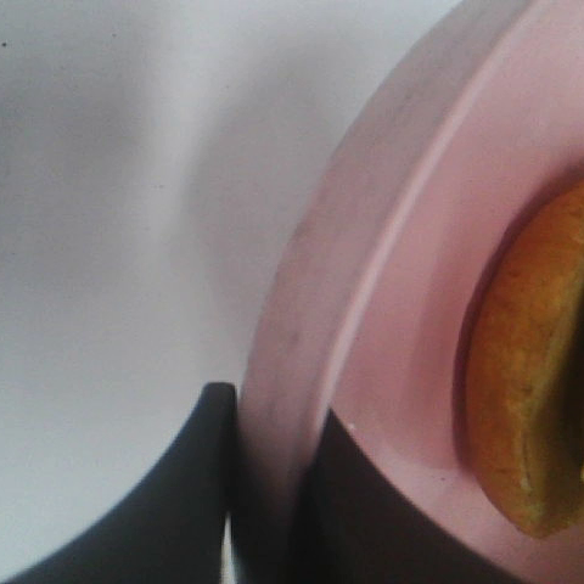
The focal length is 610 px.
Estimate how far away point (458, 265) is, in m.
0.145
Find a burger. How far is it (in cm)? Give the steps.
Position in the image: (532, 378)
Edge pixels: (555, 197), (555, 532)
Size in the image = 532 − 197 = 335 px
Physical size ≈ 8.3 cm
Depth = focal length × physical size / size in the image = 610 × 8.3 / 335 = 15.1 cm
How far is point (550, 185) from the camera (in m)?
0.155
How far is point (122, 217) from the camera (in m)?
0.166
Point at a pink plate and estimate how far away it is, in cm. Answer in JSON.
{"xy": [393, 281], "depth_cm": 13.1}
